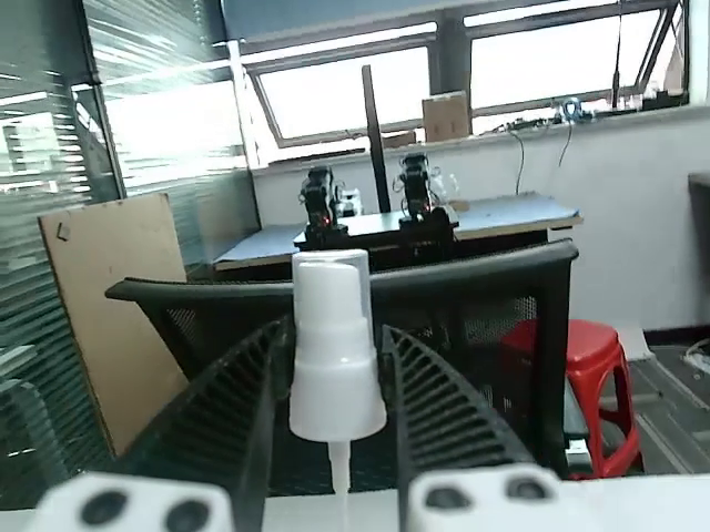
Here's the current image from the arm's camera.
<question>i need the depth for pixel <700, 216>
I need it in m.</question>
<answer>1.974 meters.</answer>
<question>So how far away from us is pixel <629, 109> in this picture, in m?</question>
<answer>2.035 meters.</answer>
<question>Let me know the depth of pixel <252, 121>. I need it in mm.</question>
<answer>2187 millimeters.</answer>
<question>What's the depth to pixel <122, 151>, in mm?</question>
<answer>1169 millimeters.</answer>
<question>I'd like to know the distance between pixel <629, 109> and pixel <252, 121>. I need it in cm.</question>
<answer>155.4 centimeters.</answer>
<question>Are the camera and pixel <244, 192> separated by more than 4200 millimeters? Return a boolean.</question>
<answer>False</answer>
